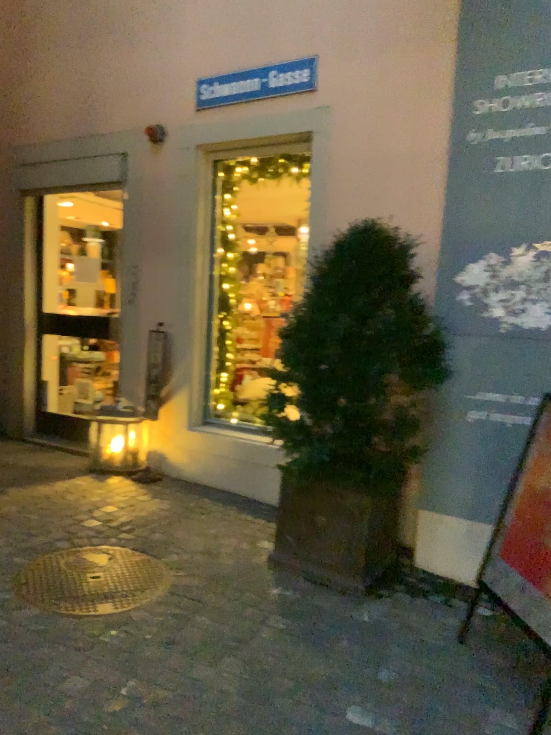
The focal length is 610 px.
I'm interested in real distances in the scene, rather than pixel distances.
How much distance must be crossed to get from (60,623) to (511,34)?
3.49 meters

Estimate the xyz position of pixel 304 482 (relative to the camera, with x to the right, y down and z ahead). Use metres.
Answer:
(0.15, 0.61, 3.05)

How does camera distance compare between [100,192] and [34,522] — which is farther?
[100,192]

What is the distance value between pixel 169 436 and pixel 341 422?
7.10 ft

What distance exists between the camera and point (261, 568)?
10.3 feet

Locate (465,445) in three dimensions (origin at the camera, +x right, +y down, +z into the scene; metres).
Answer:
(1.02, 0.46, 3.28)

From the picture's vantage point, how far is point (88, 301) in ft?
15.6

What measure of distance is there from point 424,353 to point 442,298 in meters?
0.49

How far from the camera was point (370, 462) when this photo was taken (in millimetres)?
2809

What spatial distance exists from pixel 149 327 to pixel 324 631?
2711 millimetres

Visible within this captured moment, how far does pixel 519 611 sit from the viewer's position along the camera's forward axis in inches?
96.8

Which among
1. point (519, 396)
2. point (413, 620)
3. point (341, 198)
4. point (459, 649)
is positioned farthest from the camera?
point (341, 198)

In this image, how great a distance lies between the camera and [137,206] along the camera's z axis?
4.64 meters

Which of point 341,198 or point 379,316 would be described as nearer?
point 379,316

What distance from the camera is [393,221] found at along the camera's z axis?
3605 mm

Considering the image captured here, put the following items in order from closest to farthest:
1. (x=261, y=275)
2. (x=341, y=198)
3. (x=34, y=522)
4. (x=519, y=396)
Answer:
(x=519, y=396), (x=34, y=522), (x=341, y=198), (x=261, y=275)

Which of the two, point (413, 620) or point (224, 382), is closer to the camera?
point (413, 620)

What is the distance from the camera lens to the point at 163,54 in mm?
4434

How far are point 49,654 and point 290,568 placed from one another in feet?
4.20

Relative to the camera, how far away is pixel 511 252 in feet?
10.3

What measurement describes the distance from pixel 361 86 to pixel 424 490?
7.87ft

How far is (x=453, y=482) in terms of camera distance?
3.30m

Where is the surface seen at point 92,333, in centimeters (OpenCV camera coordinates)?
(-143, -21, 478)
